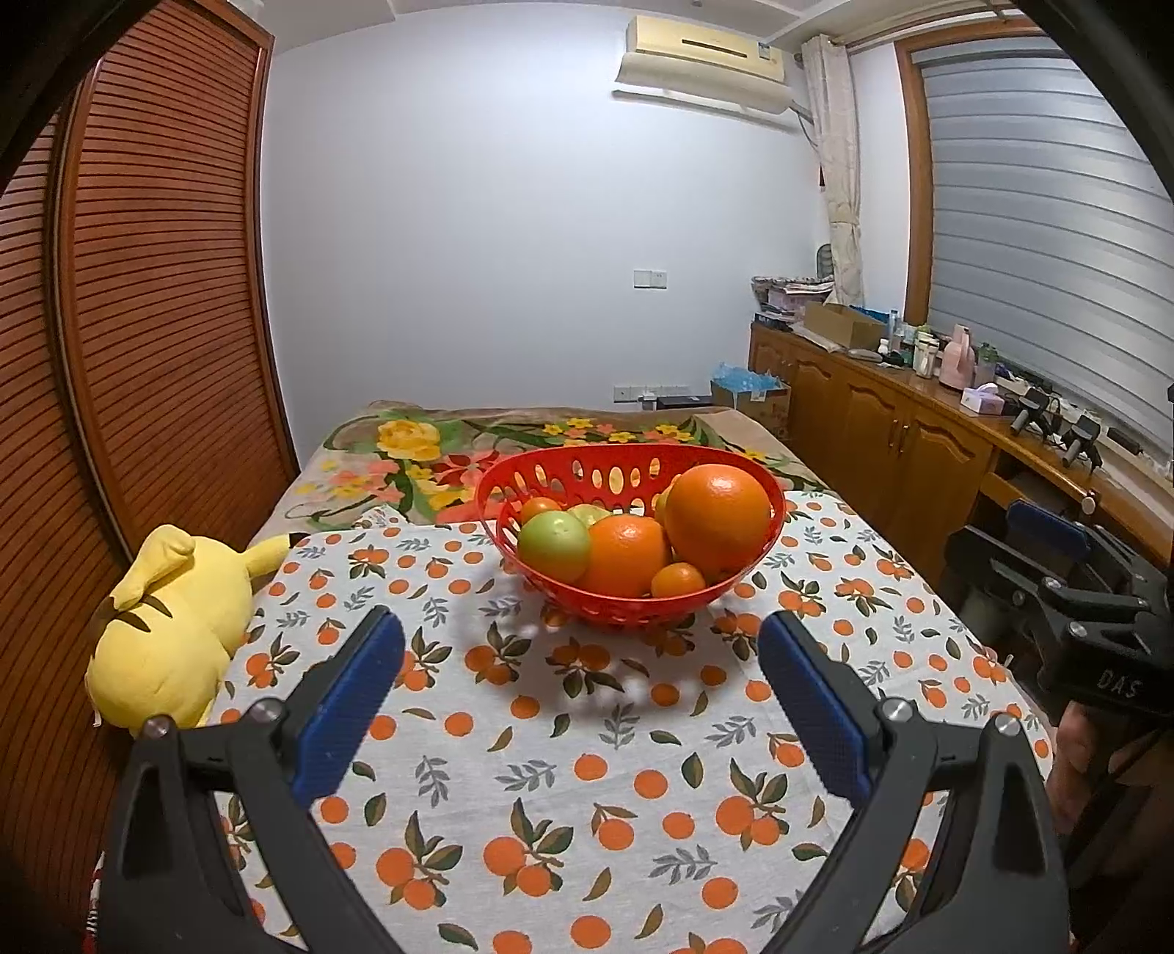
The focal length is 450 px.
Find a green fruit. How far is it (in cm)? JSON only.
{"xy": [552, 541], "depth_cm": 28.6}
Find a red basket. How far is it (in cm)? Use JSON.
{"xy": [588, 468], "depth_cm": 46.4}
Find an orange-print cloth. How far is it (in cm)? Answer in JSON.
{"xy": [552, 783], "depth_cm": 23.8}
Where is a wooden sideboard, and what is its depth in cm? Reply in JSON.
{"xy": [890, 439], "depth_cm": 134.8}
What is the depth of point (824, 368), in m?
1.692
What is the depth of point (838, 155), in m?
1.472
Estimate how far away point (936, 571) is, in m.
1.152
